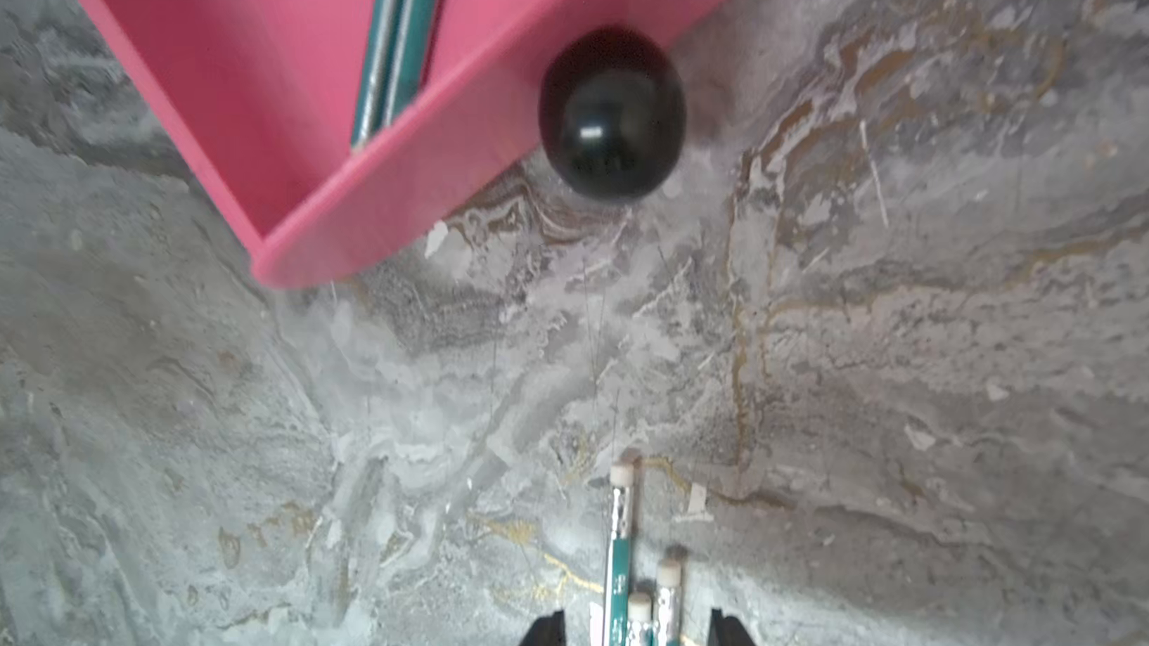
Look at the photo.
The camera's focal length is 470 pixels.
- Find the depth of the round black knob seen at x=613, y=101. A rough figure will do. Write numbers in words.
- nine centimetres
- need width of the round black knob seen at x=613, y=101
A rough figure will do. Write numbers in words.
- three centimetres
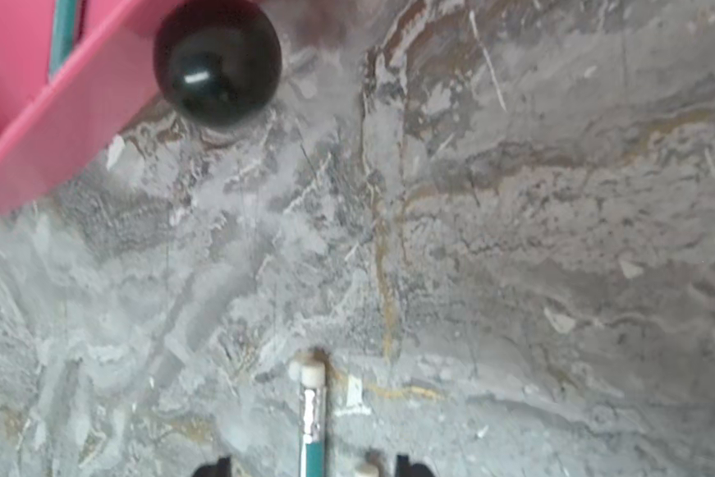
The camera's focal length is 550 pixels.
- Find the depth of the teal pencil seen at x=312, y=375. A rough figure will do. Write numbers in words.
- sixteen centimetres
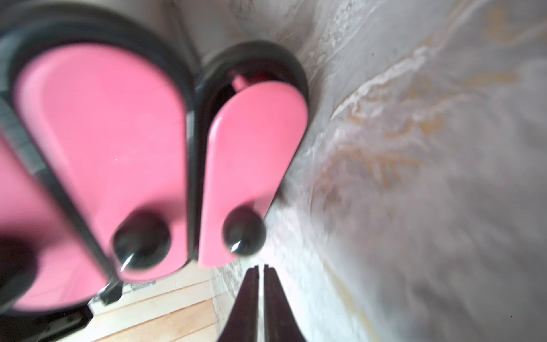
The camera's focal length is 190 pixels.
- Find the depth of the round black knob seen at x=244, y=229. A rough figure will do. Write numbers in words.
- twelve centimetres
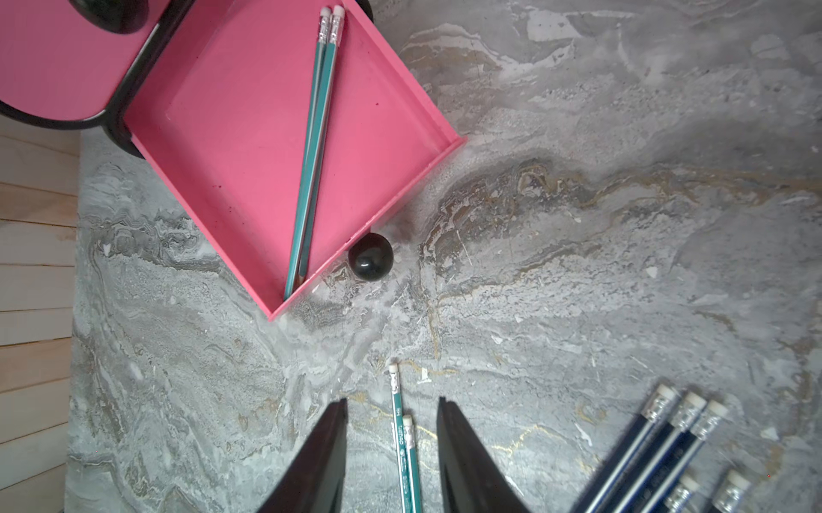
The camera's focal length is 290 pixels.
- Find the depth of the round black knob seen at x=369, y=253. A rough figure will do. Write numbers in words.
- eighteen centimetres
